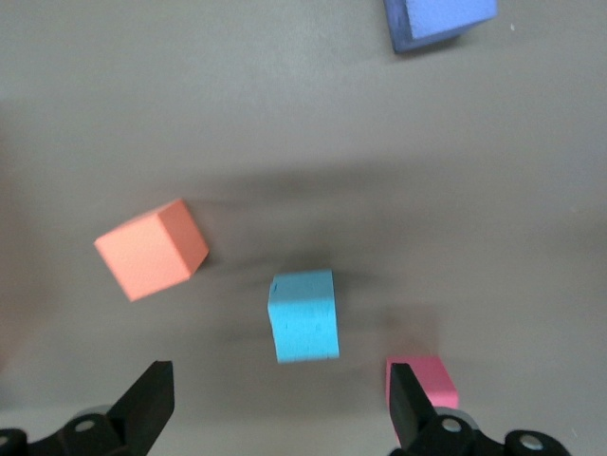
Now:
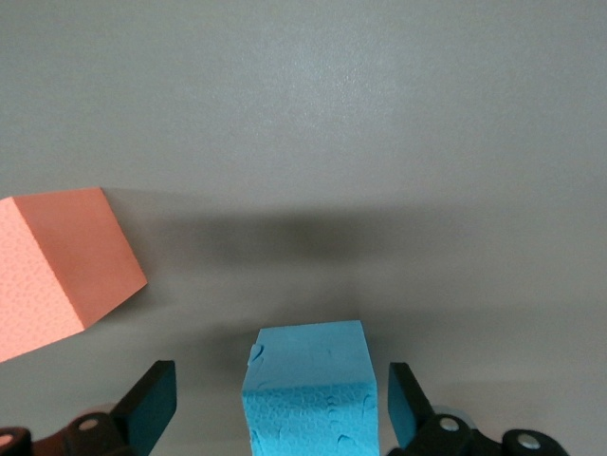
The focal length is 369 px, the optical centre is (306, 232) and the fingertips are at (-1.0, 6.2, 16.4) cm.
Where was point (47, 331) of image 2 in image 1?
[173, 277]
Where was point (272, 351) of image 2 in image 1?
[281, 287]
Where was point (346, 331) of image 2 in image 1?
[322, 275]
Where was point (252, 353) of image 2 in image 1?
[271, 288]
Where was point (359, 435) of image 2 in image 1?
[326, 326]
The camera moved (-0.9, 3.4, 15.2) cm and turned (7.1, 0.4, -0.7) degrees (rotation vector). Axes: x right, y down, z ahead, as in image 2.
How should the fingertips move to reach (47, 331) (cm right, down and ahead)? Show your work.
In image 1: (173, 277)
Lens distortion: small
Without the rotation = (173, 277) rotated by (-7.1, -0.4, 0.7) degrees = (166, 323)
Shift in x = 166 - 47 = 119 px
Pixels from centre = 166 - 306 = -140 px
Depth = (focal length * move right - pixels from centre * move ahead) / shift = (369 * (-0.9) - (-140) * 15.2) / 119 = (-332.1 - (-2128)) / 119 = 1795.9 / 119 = 15.1 cm
Right of the camera = (x - centre x) * depth / focal length = (47 - 306) * 15.1 / 369 = -10.6 cm
Down from the camera = (y - centre y) * depth / focal length = (331 - 232) * 15.1 / 369 = 4.1 cm
From the fingertips = (right, down, depth) - fingertips = (-10.6, 4.1, 15.1) - (-1.0, 6.2, 16.4) = (-9.6, -2.1, -1.3) cm
If I closed now, would that point be between the fingertips? no
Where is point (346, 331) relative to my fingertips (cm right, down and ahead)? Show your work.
In image 1: (322, 275)
Lens distortion: small
Without the rotation = (322, 275) rotated by (-7.1, -0.4, 0.7) degrees = (319, 322)
Shift in x = 319 - 346 = -27 px
Pixels from centre = 319 - 306 = 13 px
Depth = (focal length * move right - pixels from centre * move ahead) / shift = (369 * (-0.9) - 13 * 15.2) / (-27) = (-332.1 - 197.6) / (-27) = -529.7 / (-27) = 19.6 cm
Right of the camera = (x - centre x) * depth / focal length = (346 - 306) * 19.6 / 369 = 2.1 cm
Down from the camera = (y - centre y) * depth / focal length = (331 - 232) * 19.6 / 369 = 5.3 cm
From the fingertips = (right, down, depth) - fingertips = (2.1, 5.3, 19.6) - (-1.0, 6.2, 16.4) = (3.1, -0.9, 3.2) cm
If I closed now, would that point be between the fingertips? no
